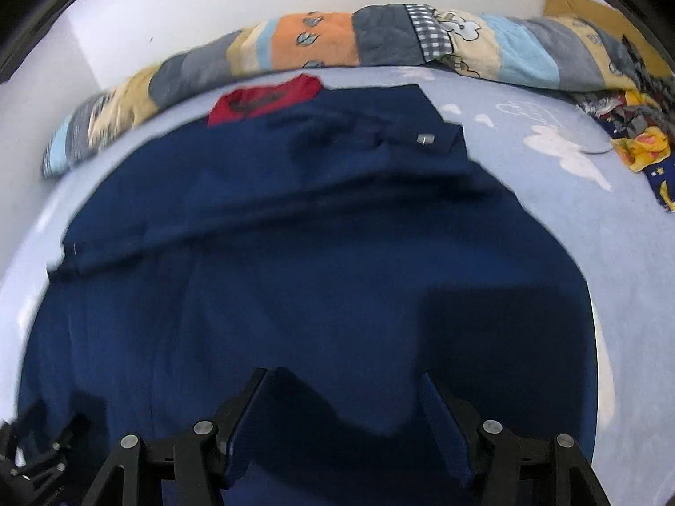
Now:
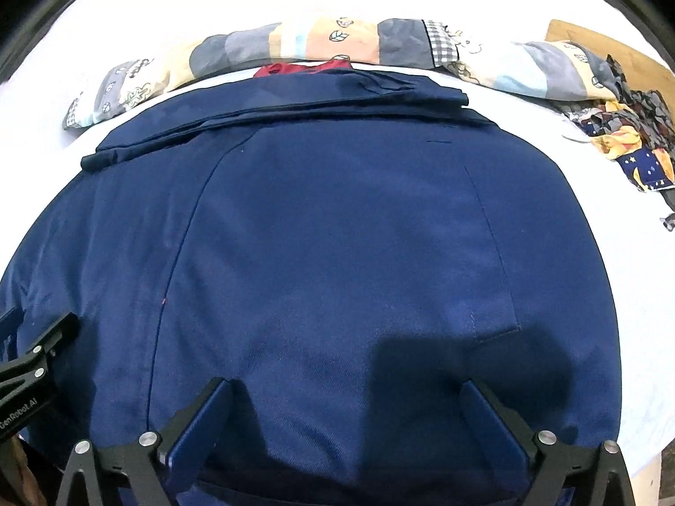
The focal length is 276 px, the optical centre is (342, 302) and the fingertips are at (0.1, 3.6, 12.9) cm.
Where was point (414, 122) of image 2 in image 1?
[395, 216]
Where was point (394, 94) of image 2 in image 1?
[365, 173]
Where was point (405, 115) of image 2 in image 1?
[381, 208]
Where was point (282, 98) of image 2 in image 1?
[229, 187]
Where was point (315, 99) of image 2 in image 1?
[264, 191]
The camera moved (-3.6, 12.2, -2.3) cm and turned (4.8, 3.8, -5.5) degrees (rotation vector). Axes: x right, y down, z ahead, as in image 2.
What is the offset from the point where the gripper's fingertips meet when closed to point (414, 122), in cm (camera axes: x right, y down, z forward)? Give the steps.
Match in image 1: (395, 216)
Lens distortion: too large to triangulate
Depth ≈ 20.4 cm
Right of the camera ≈ 6.5 cm
Down from the camera ≈ -16.3 cm
Offset = (right, down, depth) - fingertips = (6.5, -16.3, 20.4) - (0.1, 3.6, 12.9) = (6.4, -19.9, 7.5) cm
Would closing now pinch that exact spot? no
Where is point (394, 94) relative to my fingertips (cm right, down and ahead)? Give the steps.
Match in image 1: (365, 173)
Lens distortion: too large to triangulate
Depth ≈ 19.5 cm
Right of the camera ≈ 4.8 cm
Down from the camera ≈ -19.0 cm
Offset = (right, down, depth) - fingertips = (4.8, -19.0, 19.5) - (0.1, 3.6, 12.9) = (4.7, -22.6, 6.6) cm
Would closing now pinch that exact spot? no
